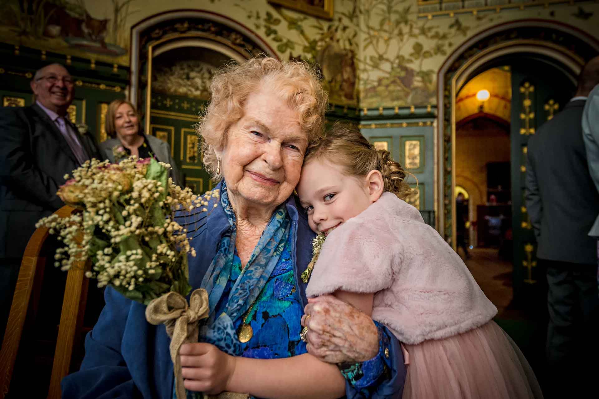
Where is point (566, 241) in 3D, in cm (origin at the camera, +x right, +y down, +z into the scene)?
(200, 32, 285)

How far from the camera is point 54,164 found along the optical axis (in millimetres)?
3238

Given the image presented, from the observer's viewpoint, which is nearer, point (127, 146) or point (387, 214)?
point (387, 214)

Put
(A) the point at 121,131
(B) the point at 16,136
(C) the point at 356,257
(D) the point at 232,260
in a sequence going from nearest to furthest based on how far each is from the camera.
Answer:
(C) the point at 356,257 < (D) the point at 232,260 < (B) the point at 16,136 < (A) the point at 121,131

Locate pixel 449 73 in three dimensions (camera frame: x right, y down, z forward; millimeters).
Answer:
(2653, -2223, 6727)

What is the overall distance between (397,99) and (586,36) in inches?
117

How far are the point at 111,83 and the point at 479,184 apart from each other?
52.8ft

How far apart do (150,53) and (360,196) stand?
497cm

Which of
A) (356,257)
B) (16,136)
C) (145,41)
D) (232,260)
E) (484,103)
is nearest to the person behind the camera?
(356,257)

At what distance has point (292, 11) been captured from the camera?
20.9 feet

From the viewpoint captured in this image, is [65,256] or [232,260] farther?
[232,260]

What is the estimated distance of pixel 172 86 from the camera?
636 centimetres

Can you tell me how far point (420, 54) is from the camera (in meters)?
6.79

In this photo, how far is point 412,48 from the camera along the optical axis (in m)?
6.84

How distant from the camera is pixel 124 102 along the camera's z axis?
412 cm

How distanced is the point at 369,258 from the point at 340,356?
0.28 metres

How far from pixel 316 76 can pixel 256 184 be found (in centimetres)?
57

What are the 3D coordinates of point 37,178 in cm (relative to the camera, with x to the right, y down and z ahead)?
(-209, -17, 304)

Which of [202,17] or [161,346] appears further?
[202,17]

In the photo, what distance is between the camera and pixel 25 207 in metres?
3.18

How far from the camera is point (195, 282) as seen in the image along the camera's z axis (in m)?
1.22

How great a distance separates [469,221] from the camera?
16.5 m

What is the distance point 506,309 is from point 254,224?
16.0 ft
